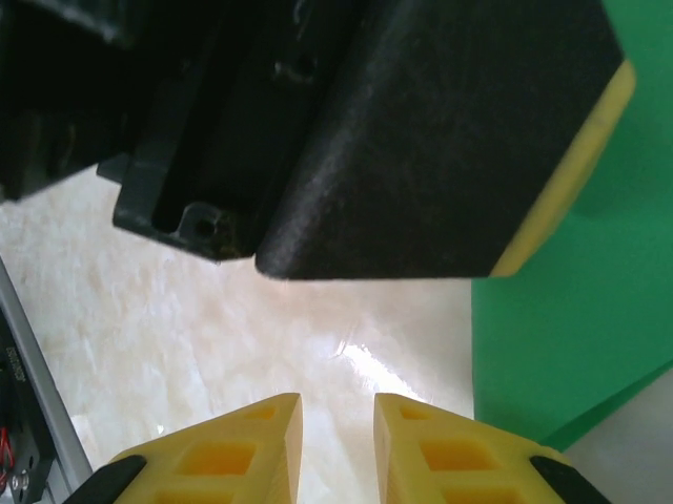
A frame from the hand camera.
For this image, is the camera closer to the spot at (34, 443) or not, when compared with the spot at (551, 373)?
No
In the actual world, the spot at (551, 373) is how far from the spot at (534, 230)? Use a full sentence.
The segment joining the spot at (551, 373) and the spot at (534, 230) has a length of 2.1 inches.
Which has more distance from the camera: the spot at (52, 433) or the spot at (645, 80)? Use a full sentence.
Of the spot at (645, 80) and the spot at (52, 433), the one sitting further away is the spot at (52, 433).
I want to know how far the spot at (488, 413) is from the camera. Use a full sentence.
Measured from the camera, the spot at (488, 413) is 4.3 inches away.
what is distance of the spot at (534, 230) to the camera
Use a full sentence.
From where the picture was taken, the spot at (534, 230) is about 2.5 inches away.
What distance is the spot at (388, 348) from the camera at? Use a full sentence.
The distance between the lens and the spot at (388, 348) is 5.1 inches.
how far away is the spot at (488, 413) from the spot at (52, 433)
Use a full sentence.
In the real scene, the spot at (52, 433) and the spot at (488, 413) are separated by 12.7 inches, point to point.
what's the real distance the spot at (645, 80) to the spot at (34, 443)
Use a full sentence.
A string stretched from the spot at (645, 80) to the spot at (34, 443) would measure 15.2 inches.
